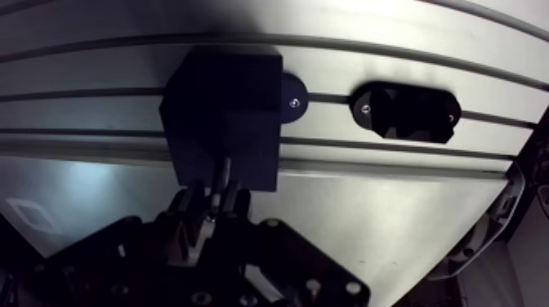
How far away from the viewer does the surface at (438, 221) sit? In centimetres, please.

Around 36 cm

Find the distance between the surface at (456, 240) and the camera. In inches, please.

Around 16 in

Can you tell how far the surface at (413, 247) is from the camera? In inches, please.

Around 16 in

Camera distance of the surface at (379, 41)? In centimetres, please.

Around 21 cm

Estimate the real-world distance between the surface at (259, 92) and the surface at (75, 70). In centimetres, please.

Around 18 cm

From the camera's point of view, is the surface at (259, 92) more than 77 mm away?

Yes

